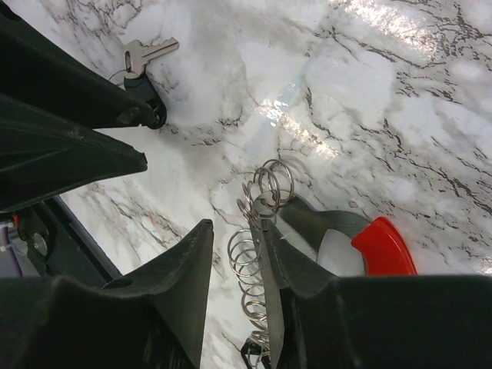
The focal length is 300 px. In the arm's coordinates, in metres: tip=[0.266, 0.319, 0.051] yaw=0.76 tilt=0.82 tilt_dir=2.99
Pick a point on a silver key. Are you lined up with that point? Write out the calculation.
Silver key: pixel (139, 55)
Going straight down, the gripper lands at: (271, 206)
Offset right in the image: about -0.099 m
Offset up in the image: about 0.092 m
Image right, in the arm's axes = (cos(yaw), sin(yaw)) = (cos(0.76), sin(0.76)) = (0.725, 0.689)
Image up, in the arm's axes = (-sin(yaw), cos(yaw)) = (-0.689, 0.725)
Move = offset right * image right + offset up * image up = -0.099 * (0.725, 0.689) + 0.092 * (-0.689, 0.725) = (-0.135, -0.002) m
Target = tip + move = (0.266, 0.319) + (-0.135, -0.002) = (0.131, 0.317) m
Length of the move = sqrt((-0.135)^2 + (-0.002)^2) = 0.135 m
Lined up (within 0.02 m)? 0.135 >= 0.02, so no
